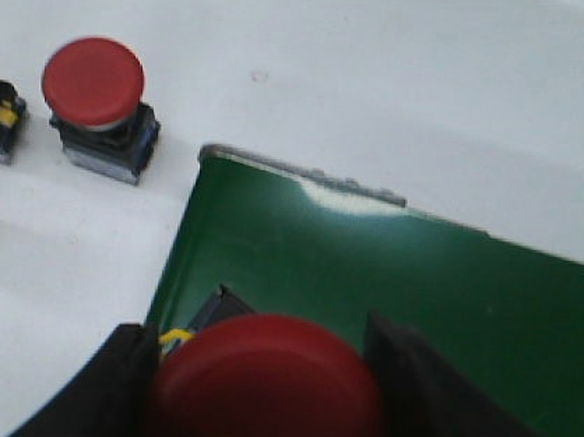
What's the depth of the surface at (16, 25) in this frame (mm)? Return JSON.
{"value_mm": 341}

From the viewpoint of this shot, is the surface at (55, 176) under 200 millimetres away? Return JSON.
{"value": false}

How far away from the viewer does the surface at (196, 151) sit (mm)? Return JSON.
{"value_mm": 333}

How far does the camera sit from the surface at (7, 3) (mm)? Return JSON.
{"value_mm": 345}

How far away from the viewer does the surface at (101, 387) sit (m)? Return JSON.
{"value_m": 0.097}

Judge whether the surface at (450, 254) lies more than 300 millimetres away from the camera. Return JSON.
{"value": false}

